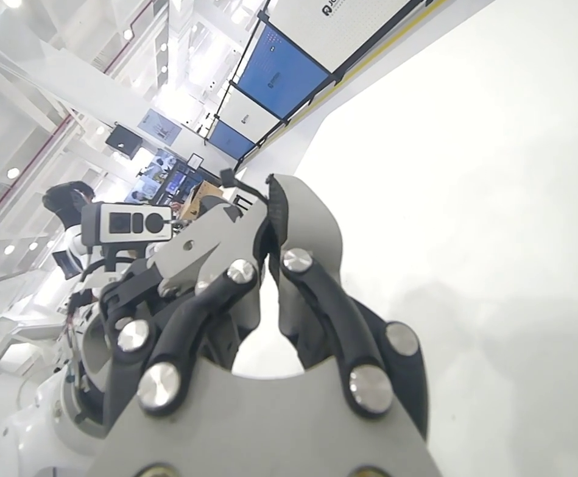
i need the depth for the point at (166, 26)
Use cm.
500.0
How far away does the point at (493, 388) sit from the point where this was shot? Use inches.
6.6
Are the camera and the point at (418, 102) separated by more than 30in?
No
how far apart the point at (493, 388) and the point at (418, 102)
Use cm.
32.2
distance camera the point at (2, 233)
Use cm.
509.8
